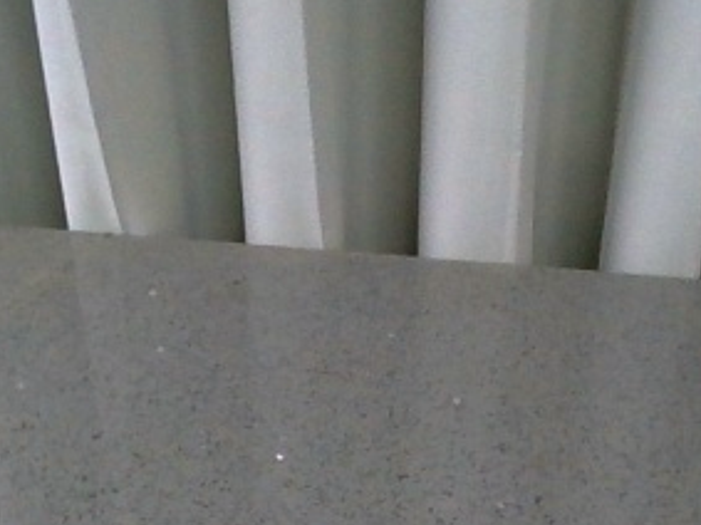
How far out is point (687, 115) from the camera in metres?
0.627

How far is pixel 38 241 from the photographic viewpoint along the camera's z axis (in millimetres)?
743

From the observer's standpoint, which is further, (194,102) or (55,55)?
(194,102)

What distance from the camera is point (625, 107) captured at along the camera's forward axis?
0.656m

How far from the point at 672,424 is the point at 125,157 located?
1.364 feet

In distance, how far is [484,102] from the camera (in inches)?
25.58

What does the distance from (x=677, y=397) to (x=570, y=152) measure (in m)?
0.206

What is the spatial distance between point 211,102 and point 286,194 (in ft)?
0.285

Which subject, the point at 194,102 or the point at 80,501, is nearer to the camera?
the point at 80,501

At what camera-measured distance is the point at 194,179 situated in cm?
75.6

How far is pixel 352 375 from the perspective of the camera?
0.568 metres

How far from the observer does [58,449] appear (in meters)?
0.505

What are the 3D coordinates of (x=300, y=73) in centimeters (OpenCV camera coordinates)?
(-3.2, -12.1, 65.4)

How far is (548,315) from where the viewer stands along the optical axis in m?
0.637

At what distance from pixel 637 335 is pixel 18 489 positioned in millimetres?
374

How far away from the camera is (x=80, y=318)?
2.080ft

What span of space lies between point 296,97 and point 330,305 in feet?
0.454

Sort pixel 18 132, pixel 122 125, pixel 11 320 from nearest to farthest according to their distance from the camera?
1. pixel 11 320
2. pixel 122 125
3. pixel 18 132

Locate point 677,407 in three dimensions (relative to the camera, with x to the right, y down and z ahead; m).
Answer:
(0.181, 0.080, 0.539)

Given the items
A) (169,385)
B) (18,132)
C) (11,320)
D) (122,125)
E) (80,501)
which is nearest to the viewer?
(80,501)

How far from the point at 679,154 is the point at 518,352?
173 millimetres

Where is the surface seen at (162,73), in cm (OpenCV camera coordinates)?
(-13.1, -13.1, 70.7)

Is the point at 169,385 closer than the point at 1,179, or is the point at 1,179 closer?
the point at 169,385
